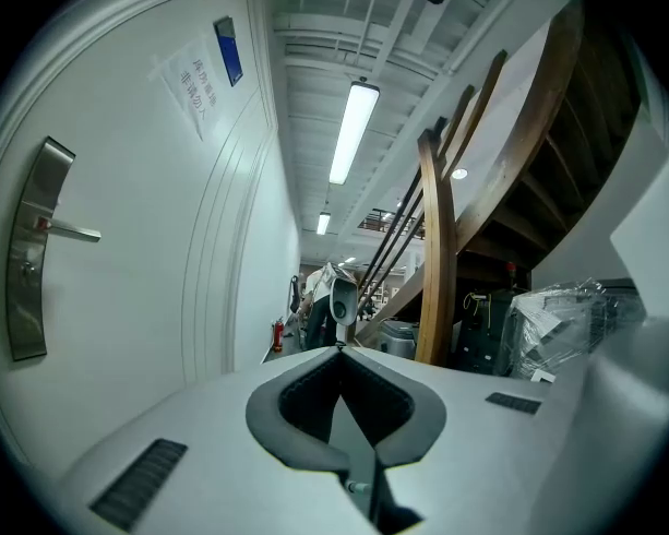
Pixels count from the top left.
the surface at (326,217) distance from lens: 340 cm
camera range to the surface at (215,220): 71 cm
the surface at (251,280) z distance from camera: 142 cm
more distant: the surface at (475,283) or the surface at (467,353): the surface at (475,283)
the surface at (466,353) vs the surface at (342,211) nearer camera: the surface at (466,353)
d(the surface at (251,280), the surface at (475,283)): 227 cm
